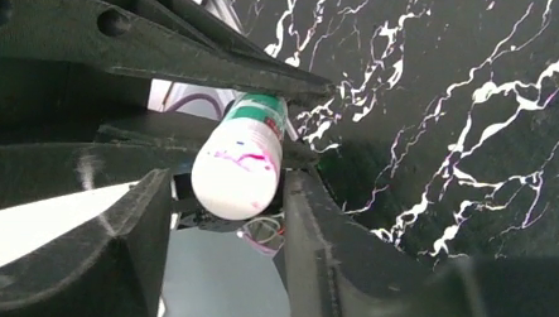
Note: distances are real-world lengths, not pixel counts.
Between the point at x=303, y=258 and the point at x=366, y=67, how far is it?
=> Around 43.2 centimeters, point to point.
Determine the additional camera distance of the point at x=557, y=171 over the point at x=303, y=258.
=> About 27.4 centimeters.
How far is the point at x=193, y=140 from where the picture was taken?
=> 18.3 centimeters, roughly.
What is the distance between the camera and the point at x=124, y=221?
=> Around 10.2 centimeters.
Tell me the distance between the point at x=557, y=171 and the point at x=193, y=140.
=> Around 28.0 centimeters.
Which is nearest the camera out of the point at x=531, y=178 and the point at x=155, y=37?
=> The point at x=155, y=37 is closer to the camera.
